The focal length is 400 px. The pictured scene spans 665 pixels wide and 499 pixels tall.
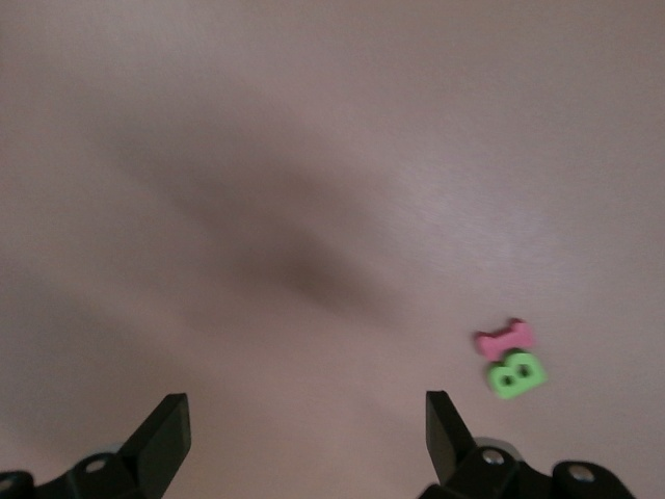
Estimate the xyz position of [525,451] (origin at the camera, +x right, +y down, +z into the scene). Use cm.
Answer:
(12.8, 13.5, 26.8)

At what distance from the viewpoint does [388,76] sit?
0.238 metres

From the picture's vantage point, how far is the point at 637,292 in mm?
249

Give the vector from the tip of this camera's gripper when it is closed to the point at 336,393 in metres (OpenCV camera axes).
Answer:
(0.012, 0.036, 0.105)

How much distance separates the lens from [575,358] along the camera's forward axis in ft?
0.844

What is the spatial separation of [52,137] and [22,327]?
132 millimetres

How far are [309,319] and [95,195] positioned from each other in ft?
0.526

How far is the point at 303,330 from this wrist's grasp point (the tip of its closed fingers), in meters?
0.101

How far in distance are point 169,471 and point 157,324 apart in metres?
0.154

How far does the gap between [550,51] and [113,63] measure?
26.2 cm

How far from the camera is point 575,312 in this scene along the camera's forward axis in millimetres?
253

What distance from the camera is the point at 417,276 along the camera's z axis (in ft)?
0.836

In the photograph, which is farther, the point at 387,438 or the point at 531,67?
the point at 387,438

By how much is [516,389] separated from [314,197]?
0.178 meters

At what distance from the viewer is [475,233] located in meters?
0.249

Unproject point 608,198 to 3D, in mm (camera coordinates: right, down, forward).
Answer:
(166, -32, 242)

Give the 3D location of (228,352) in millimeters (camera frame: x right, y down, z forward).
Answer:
(-71, 68, 269)

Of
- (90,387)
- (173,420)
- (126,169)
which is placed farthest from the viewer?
(90,387)

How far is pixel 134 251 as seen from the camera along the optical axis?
10.32 inches

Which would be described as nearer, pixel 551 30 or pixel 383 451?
pixel 551 30

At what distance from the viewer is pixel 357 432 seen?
27.2cm

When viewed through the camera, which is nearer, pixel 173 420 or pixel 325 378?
pixel 173 420

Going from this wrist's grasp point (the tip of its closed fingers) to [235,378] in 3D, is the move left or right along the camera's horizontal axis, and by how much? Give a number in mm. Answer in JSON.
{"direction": "left", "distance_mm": 56}

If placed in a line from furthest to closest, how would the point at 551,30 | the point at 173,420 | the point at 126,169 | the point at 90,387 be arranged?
the point at 90,387 > the point at 126,169 > the point at 551,30 > the point at 173,420

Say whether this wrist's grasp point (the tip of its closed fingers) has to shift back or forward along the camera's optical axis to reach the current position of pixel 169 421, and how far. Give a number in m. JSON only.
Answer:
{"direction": "back", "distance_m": 0.033}

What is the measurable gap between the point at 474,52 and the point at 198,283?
22.1cm

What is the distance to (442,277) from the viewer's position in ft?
0.834
